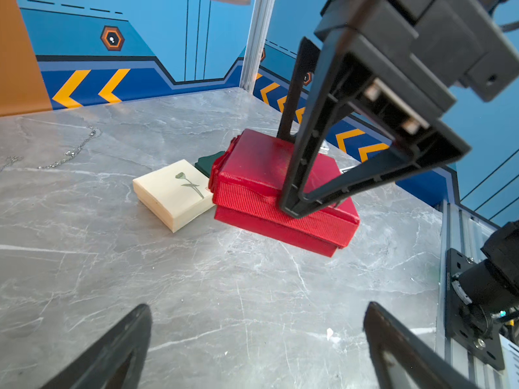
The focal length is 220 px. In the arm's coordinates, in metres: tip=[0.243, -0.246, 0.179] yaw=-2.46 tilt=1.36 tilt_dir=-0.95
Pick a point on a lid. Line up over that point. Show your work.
Lid: pixel (258, 158)
Going straight down, the gripper lands: below the image
Offset right in the image ~ -0.007 m
Offset up in the image ~ 0.082 m
Image right, in the arm's axes = (cos(yaw), sin(yaw)) = (cos(-2.46), sin(-2.46)) = (-0.777, -0.630)
Image up, in the arm's axes = (-sin(yaw), cos(yaw)) = (0.630, -0.777)
Move = offset right * image right + offset up * image up = -0.007 * (-0.777, -0.630) + 0.082 * (0.630, -0.777) = (0.057, -0.059) m
Target = tip + move = (0.243, -0.246) + (0.057, -0.059) = (0.300, -0.305) m
Length of the move = sqrt(0.057**2 + (-0.059)**2) = 0.082 m
Lined up to begin with (within 0.02 m)? 0.082 >= 0.02, so no
